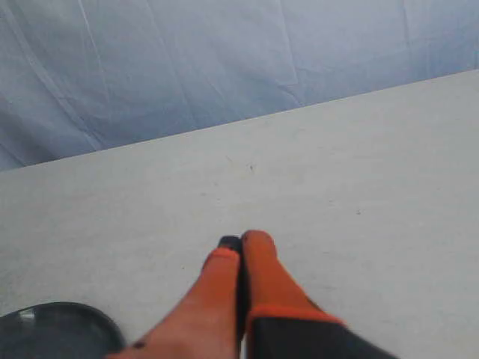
I'm trying to aim at the plate at (x=52, y=330) — tell me the sideways and up/down shift. Measure in millimetres. Reply in plain English.
Answer:
Lining up the fingers on the plate at (x=52, y=330) means moving them 181 mm to the left and 211 mm down.
how far do I still have to push forward to be even with the plate at (x=52, y=330)
Measure in millimetres. Reply in plain English.
Answer:
Along where the gripper points, the separation between its tips and the plate at (x=52, y=330) is 188 mm.
